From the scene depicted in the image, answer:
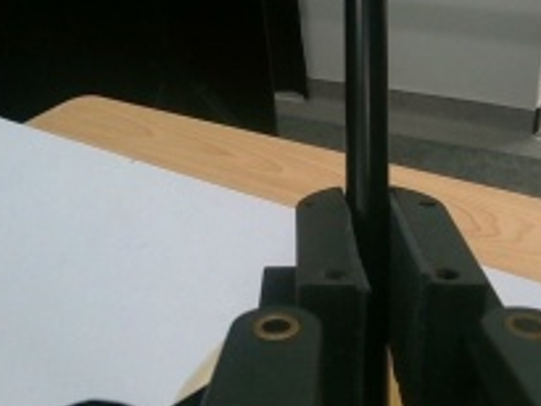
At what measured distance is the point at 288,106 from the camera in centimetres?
199.4

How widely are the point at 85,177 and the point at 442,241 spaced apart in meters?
0.376

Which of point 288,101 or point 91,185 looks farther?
point 288,101

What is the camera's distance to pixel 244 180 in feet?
1.421

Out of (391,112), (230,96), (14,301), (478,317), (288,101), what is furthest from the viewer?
(288,101)

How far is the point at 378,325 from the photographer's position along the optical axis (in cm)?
9.1

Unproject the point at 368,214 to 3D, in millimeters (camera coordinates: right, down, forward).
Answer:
(17, 2, 96)

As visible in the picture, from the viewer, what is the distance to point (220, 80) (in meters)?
1.342

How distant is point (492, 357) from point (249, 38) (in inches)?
52.30

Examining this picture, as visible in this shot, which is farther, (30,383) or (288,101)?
(288,101)

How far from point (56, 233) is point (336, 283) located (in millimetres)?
328

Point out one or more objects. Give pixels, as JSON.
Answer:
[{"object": "rod", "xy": [362, 56]}]

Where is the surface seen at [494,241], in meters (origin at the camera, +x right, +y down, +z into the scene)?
(0.134, 0.023, 0.334)

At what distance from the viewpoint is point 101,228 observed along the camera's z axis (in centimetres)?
37.0

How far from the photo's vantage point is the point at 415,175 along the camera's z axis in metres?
0.401

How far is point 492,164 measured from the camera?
1532mm

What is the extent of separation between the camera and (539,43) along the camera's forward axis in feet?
4.818

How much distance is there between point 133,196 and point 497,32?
1398 millimetres
